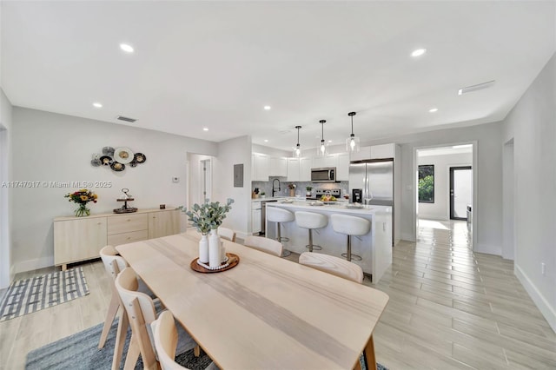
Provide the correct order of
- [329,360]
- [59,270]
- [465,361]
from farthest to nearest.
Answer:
1. [59,270]
2. [465,361]
3. [329,360]

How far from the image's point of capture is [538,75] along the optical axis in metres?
2.14

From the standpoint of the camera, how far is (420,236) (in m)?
5.04

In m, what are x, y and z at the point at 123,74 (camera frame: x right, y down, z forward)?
(-1.65, -1.18, 2.14)

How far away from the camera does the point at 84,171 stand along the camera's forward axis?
11.7 ft

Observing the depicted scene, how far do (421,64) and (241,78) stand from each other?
1.84m

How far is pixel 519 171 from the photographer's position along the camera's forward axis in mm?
2635

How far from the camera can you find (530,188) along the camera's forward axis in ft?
7.71

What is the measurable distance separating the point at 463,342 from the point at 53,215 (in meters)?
5.54

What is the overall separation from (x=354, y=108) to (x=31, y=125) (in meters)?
5.02

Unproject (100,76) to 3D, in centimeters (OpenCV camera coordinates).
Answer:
(-194, -118, 219)

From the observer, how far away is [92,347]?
163cm

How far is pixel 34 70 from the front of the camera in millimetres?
2064

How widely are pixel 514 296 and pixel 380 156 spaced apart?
305 centimetres

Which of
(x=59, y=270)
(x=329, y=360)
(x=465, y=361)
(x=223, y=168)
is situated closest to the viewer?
(x=329, y=360)

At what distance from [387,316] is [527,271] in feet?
6.68

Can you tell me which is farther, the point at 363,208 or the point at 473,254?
the point at 473,254

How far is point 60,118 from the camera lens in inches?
131

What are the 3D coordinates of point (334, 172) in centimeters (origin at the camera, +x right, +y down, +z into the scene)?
(161, -36, 573)

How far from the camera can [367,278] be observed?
9.18ft

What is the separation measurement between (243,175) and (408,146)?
3.96m

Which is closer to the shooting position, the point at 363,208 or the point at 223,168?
the point at 363,208

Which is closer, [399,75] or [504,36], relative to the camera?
[504,36]
